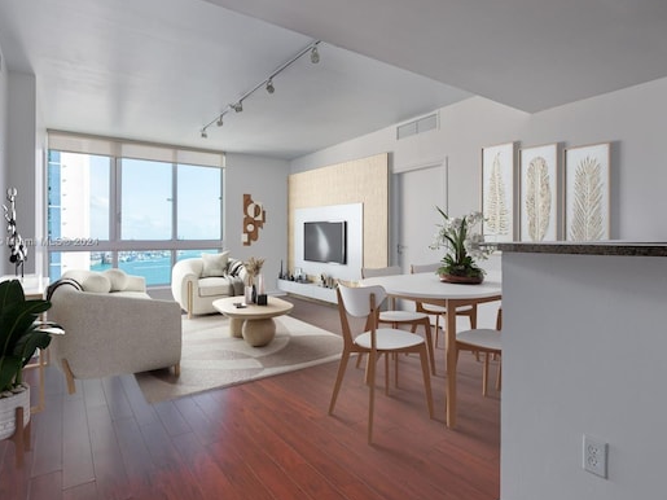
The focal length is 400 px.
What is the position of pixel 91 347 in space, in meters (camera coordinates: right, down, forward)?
(-1.69, 0.68, 2.85)

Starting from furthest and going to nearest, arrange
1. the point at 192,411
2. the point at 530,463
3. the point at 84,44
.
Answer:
1. the point at 84,44
2. the point at 192,411
3. the point at 530,463

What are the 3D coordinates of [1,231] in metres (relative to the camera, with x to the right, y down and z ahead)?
(-2.77, -0.16, 3.43)

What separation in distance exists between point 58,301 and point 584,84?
4.14 meters

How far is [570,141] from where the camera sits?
3.47 meters

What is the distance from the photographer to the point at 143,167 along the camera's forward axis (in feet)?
21.9

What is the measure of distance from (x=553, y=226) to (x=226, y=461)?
3.27m

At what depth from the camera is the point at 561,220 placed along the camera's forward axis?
355cm

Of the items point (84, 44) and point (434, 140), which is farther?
point (434, 140)

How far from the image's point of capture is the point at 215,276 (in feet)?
19.9

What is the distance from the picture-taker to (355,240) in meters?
6.07

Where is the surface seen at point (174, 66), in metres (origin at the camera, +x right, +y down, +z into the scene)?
(-1.40, -1.61, 3.52)

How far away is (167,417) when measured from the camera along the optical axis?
2500mm

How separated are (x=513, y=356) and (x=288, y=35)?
2.69m

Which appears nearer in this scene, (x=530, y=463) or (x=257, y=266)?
(x=530, y=463)

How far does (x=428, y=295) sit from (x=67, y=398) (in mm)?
2572

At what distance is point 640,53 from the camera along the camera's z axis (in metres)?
2.51

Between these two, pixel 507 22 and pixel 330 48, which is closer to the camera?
pixel 507 22

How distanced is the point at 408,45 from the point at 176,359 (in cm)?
283

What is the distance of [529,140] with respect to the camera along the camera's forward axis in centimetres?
378

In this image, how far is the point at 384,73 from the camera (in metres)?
3.60

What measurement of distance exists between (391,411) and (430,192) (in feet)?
10.3

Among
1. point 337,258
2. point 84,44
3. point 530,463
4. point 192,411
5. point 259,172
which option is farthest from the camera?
point 259,172
